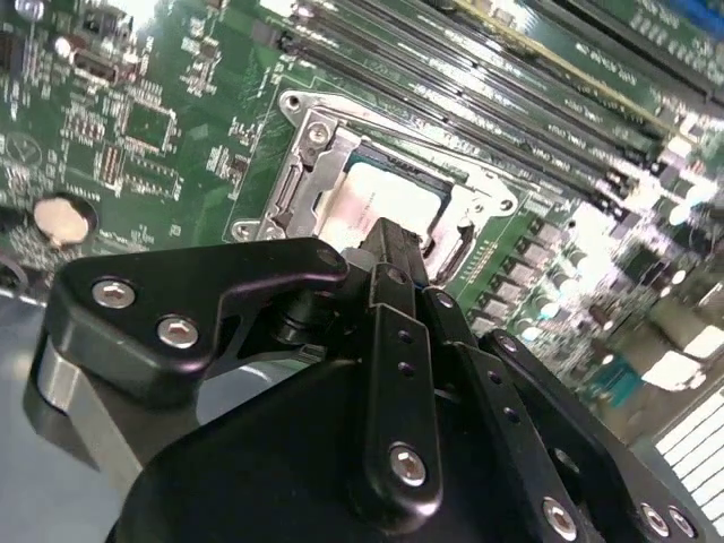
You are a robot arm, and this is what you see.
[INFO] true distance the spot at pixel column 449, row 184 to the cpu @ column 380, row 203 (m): 0.03
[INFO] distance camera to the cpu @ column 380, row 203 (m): 0.18
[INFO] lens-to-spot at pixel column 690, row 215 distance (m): 0.19
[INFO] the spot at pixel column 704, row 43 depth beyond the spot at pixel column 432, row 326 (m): 0.05
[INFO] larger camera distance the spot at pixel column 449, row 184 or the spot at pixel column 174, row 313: spot at pixel column 449, row 184
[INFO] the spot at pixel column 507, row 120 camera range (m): 0.17
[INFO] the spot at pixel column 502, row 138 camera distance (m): 0.17
